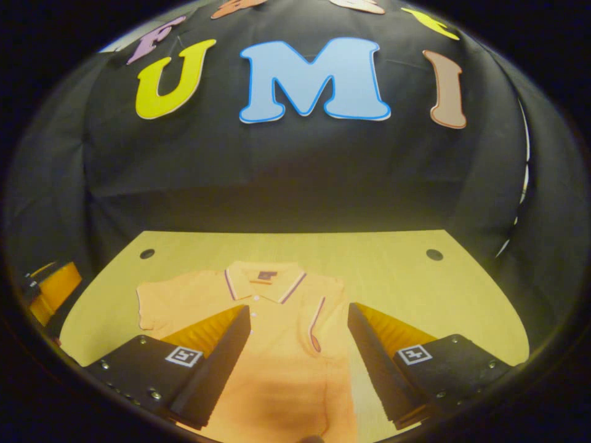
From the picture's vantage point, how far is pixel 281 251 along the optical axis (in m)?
0.51

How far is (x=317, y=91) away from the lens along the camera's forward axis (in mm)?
356

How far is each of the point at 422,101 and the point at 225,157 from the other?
1.791 ft

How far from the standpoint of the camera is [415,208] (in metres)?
0.52

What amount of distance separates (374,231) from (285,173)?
0.34 m

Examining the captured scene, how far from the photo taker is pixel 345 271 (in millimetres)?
430

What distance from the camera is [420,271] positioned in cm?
39.8

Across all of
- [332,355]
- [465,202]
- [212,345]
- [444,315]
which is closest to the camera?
[212,345]

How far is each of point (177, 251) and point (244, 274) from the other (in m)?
0.25

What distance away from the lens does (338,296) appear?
34.8 cm

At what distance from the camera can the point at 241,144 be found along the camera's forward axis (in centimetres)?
44.1

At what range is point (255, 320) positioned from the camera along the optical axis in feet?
1.00

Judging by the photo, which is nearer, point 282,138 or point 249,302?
point 249,302

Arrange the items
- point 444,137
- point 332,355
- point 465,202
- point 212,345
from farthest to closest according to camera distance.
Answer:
point 465,202 → point 444,137 → point 332,355 → point 212,345

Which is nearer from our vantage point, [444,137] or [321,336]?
[321,336]

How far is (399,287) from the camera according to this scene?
364mm

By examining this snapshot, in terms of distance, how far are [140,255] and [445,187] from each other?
98.4cm

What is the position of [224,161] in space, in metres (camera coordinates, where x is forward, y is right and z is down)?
(0.466, -0.184, -0.178)

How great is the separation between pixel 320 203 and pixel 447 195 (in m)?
0.42

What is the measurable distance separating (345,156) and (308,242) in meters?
0.28

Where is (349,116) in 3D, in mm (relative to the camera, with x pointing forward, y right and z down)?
(384, 125, -278)

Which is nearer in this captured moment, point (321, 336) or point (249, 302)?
point (321, 336)

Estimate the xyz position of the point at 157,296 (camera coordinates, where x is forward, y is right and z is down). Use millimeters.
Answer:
(334, -317, 192)
